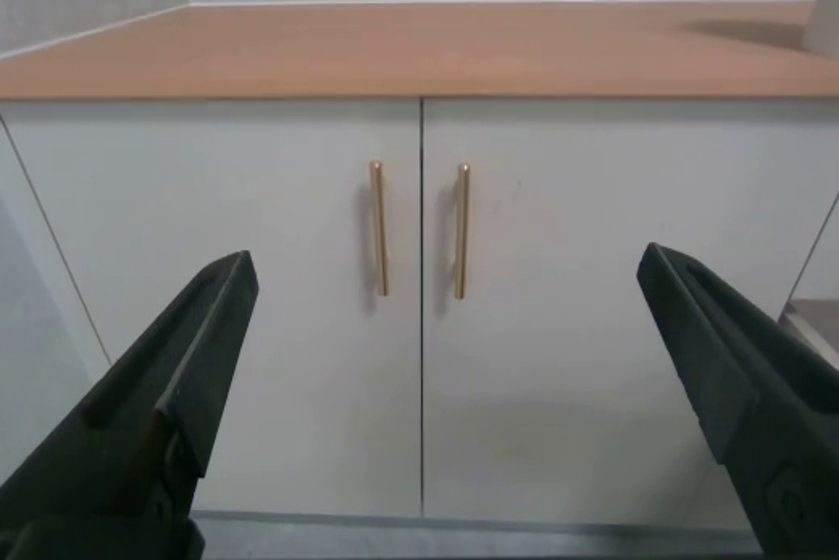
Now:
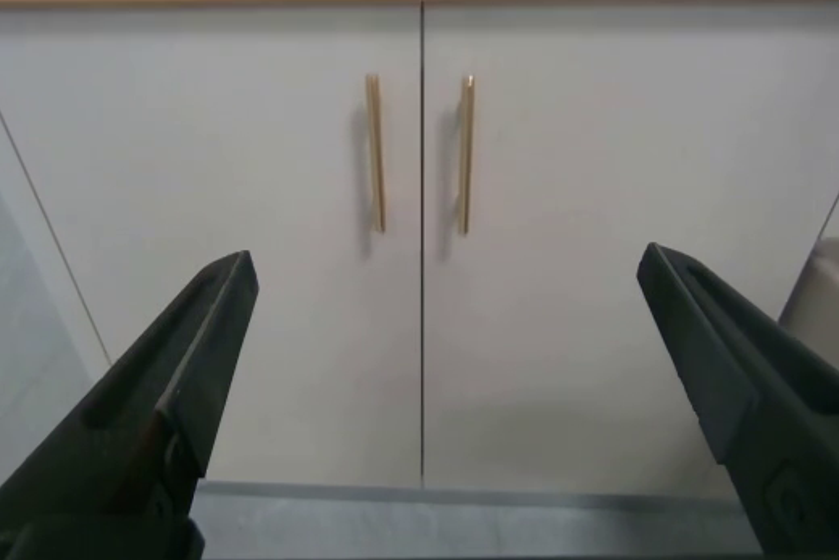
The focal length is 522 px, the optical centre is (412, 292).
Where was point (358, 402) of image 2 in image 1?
[362, 440]
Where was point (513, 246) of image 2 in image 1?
[506, 305]
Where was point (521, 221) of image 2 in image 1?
[514, 284]
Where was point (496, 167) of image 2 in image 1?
[490, 238]
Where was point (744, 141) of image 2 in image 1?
[719, 216]
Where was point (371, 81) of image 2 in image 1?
[375, 167]
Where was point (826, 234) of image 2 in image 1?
[797, 295]
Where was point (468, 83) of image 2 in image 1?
[464, 169]
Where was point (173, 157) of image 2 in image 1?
[191, 227]
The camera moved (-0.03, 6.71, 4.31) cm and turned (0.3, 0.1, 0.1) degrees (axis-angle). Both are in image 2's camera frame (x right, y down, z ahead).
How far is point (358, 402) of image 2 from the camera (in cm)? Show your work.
In image 1: (362, 440)
Lens distortion: small
With the camera's turn undone = (362, 440) rotated by (-0.3, -0.1, -0.1) degrees = (361, 443)
Parallax in y = 443 - 402 = 41 px
Pixels from centre = 443 - 292 = 151 px
Depth = (focal length * move down - pixels from centre * move ahead) / parallax = (522 * 6.71 - 151 * 4.31) / 41 = (3502.62 - 650.81) / 41 = 2851.81 / 41 = 69.6 cm
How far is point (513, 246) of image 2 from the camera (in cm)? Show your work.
In image 1: (506, 305)
Lens distortion: small
With the camera's turn undone = (506, 305) rotated by (-0.3, -0.1, -0.1) degrees = (505, 308)
Parallax in y = 308 - 246 = 62 px
Pixels from centre = 308 - 292 = 16 px
Depth = (focal length * move down - pixels from centre * move ahead) / parallax = (522 * 6.71 - 16 * 4.31) / 62 = (3502.62 - 68.96) / 62 = 3433.66 / 62 = 55.4 cm
